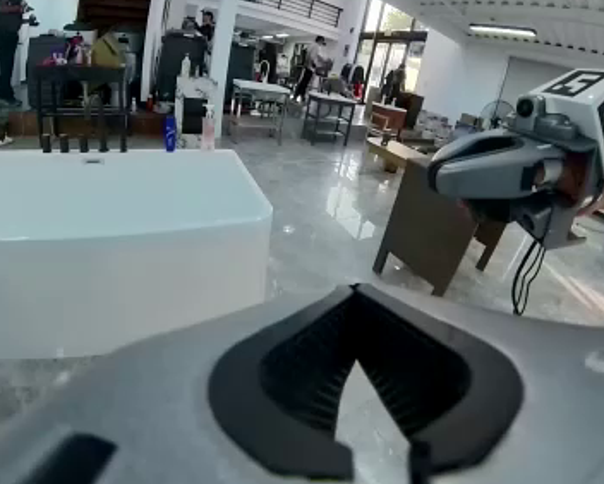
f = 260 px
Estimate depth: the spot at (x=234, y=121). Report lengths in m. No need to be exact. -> 3.2 metres.
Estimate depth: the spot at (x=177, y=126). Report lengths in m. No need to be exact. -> 2.6 metres.
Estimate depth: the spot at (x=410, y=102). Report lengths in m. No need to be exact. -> 5.0 metres.
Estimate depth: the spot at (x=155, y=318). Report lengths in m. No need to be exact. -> 1.0 metres.
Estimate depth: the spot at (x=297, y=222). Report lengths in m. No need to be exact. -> 2.0 metres.
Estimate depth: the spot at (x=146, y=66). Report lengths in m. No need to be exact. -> 2.6 metres.
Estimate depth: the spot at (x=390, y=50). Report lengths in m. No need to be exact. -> Estimated at 4.5 metres.
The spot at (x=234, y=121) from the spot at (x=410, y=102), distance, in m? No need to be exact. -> 4.2 metres
